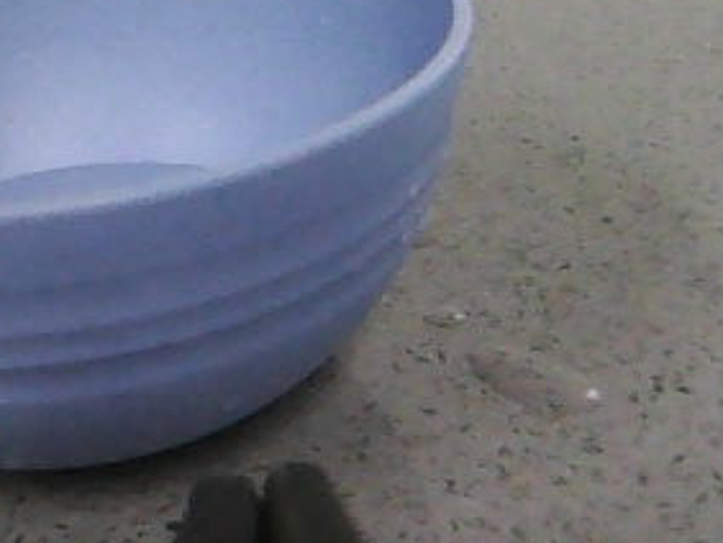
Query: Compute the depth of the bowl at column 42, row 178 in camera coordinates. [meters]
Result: 0.288 m
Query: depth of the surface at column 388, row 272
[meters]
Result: 0.209 m
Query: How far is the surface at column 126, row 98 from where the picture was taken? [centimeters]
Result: 29.3 cm
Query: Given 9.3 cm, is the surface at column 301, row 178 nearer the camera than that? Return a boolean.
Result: false
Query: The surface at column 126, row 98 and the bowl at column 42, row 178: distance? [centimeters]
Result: 2.7 cm
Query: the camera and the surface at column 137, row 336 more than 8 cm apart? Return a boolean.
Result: true
